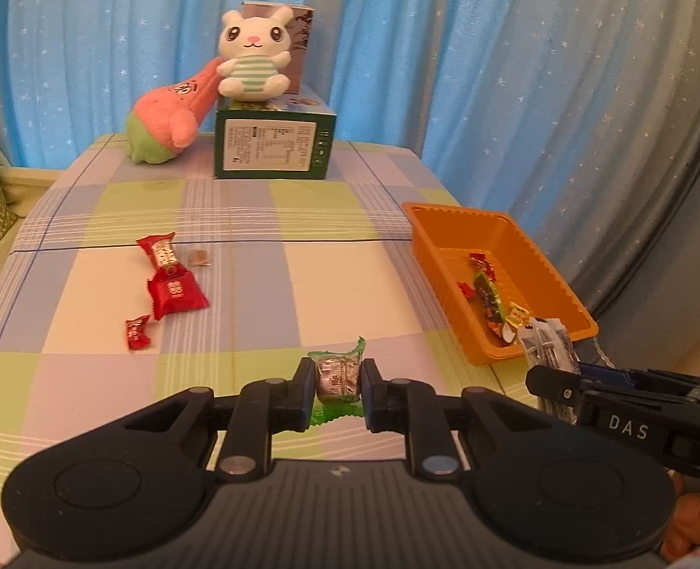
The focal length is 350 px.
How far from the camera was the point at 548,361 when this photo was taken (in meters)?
0.19

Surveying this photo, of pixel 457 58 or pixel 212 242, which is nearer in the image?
pixel 212 242

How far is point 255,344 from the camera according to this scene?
13.50 inches

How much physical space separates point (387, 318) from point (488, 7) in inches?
32.26

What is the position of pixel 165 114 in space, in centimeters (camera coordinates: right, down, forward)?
(-32.3, -30.0, 49.5)

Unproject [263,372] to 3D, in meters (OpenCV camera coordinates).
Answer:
(-0.084, 0.085, 0.322)

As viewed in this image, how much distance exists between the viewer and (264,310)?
378 millimetres

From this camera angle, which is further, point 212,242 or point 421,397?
point 212,242

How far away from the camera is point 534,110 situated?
79.5 cm

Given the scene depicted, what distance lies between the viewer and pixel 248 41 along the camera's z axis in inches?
17.43

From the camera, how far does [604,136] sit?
803 mm

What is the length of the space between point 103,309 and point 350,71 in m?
0.80

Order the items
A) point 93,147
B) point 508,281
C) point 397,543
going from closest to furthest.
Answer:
point 397,543, point 508,281, point 93,147

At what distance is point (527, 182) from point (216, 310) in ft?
3.33

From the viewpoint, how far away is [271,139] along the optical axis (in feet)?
1.75

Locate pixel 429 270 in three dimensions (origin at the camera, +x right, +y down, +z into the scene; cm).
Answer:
(10.7, -1.9, 46.1)

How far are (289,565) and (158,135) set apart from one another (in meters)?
0.64

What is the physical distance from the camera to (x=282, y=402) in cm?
9.6

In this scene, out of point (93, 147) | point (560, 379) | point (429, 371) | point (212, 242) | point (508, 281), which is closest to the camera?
point (560, 379)

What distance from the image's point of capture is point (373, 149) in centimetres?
80.0

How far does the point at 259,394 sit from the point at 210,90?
25.73 inches

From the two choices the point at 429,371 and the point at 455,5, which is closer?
the point at 429,371

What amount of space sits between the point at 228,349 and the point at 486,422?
29.9 cm
